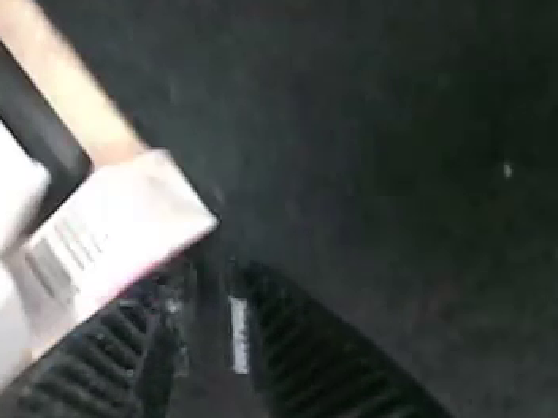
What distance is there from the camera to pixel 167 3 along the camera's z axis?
102 millimetres

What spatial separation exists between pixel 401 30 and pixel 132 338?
2.34 inches

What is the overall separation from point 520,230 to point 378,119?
0.090ft

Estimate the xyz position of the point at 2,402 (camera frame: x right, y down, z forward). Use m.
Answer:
(-0.036, 0.025, 0.094)

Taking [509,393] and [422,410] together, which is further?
[509,393]

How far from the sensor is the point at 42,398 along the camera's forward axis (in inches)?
3.77

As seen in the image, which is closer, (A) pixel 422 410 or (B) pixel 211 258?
(A) pixel 422 410

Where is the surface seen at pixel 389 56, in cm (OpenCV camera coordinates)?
(1.5, -2.1, 10.0)

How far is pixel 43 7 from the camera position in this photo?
106mm

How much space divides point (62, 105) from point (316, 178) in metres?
0.044

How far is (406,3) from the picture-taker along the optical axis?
0.317 feet

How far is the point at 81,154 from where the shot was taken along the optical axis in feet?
0.394

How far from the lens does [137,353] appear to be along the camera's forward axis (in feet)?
0.346

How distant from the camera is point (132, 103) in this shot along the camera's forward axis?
111 millimetres

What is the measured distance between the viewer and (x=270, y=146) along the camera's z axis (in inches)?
4.33

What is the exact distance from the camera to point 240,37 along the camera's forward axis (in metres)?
0.103

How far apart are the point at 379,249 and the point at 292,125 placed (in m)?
0.025

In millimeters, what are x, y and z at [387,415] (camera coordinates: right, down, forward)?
(14, 27, 95)

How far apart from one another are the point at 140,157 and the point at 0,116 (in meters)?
0.023

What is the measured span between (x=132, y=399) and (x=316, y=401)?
0.99 inches
